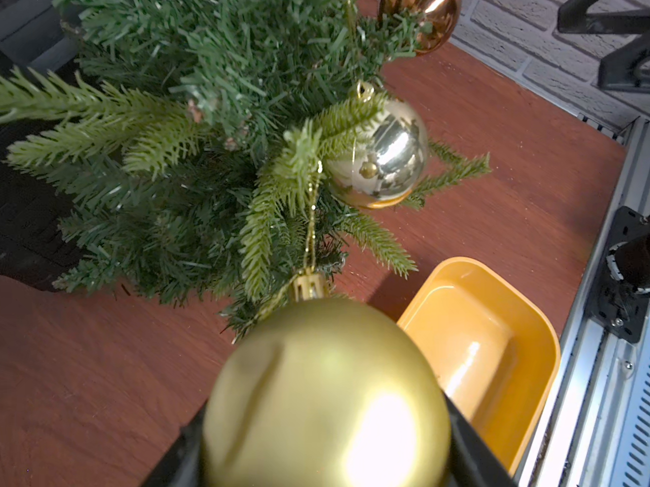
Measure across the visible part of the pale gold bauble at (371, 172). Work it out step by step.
Actual size ≈ 5.2 cm
Edge pixels: (343, 201), (422, 122)
Size in pixels = √((422 − 343)² + (201 − 122)²) = 112 px
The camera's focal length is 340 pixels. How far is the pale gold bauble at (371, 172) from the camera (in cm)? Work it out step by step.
Depth = focal length × actual size ÷ size in pixels = 340 × 5.2 ÷ 112 = 15.8 cm
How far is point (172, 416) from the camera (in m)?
0.371
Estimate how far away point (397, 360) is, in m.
0.072
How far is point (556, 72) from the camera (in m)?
0.671
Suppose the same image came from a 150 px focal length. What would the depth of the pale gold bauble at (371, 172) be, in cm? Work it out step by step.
Depth = focal length × actual size ÷ size in pixels = 150 × 5.2 ÷ 112 = 7.0 cm
